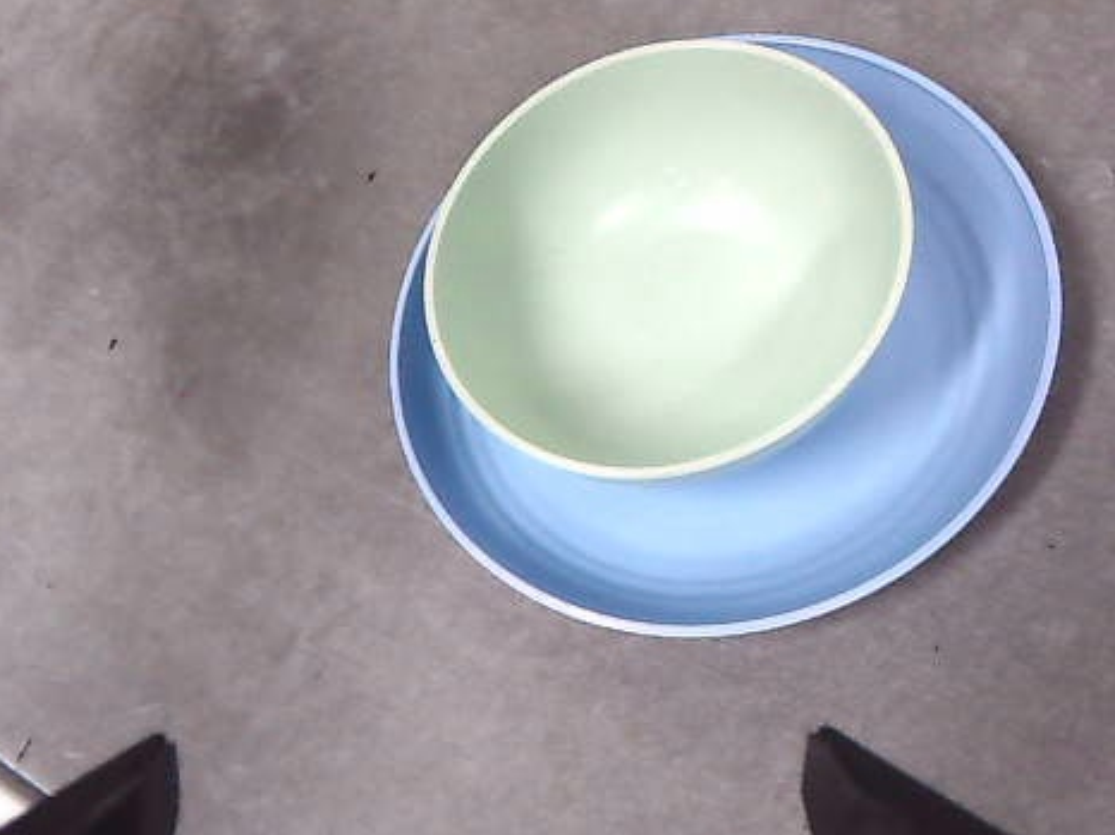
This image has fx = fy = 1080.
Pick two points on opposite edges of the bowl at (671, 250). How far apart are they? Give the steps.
Real size ≈ 13.8 cm
Opposite edges: (429, 260), (908, 260)
Apparent size = 908 - 429 = 479 px
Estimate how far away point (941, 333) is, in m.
0.327
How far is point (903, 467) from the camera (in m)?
0.316
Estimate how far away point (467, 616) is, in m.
0.350
